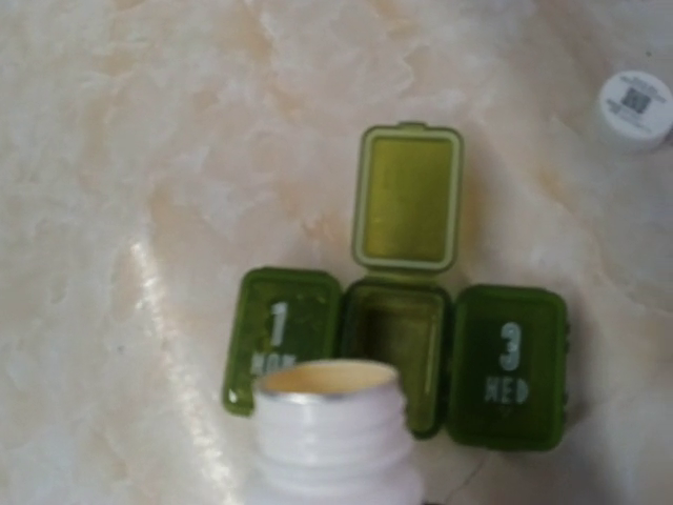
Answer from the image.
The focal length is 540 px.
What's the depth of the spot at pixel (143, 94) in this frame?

Looks like 20.4 cm.

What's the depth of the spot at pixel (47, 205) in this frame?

Looks like 19.7 cm.

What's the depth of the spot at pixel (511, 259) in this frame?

Looks like 15.9 cm.

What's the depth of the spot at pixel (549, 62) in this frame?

Looks like 17.7 cm.

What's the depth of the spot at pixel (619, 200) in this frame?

Looks like 15.8 cm.

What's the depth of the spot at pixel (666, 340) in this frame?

Looks like 14.4 cm.

